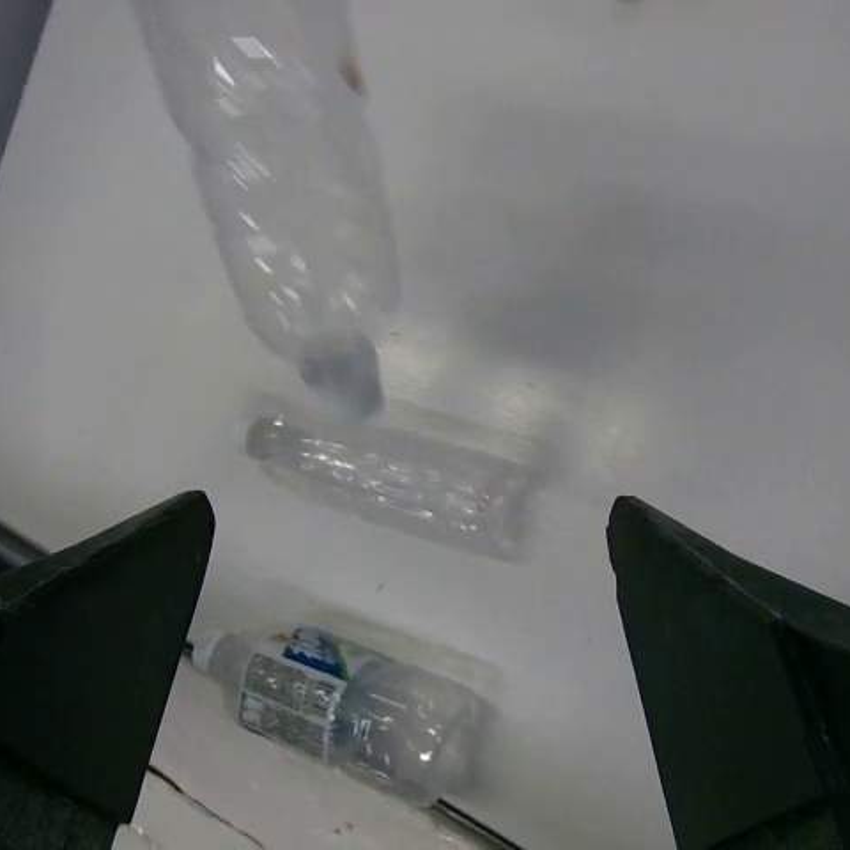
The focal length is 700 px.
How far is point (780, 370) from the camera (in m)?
0.397
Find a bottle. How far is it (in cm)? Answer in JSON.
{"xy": [356, 709], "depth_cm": 42.5}
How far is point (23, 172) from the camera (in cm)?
68.3
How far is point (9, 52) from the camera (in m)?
0.705
